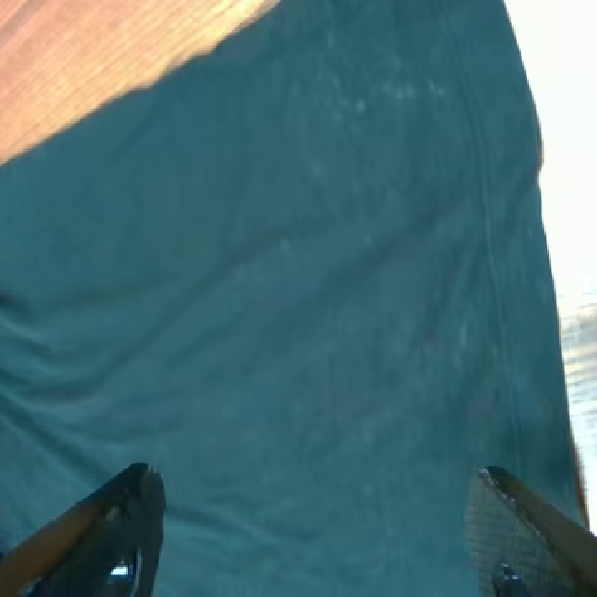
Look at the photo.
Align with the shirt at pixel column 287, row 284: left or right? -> left
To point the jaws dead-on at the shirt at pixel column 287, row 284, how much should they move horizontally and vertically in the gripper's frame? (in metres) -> 0.015 to the left / 0.039 down
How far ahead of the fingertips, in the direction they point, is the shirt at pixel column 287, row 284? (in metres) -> 0.184
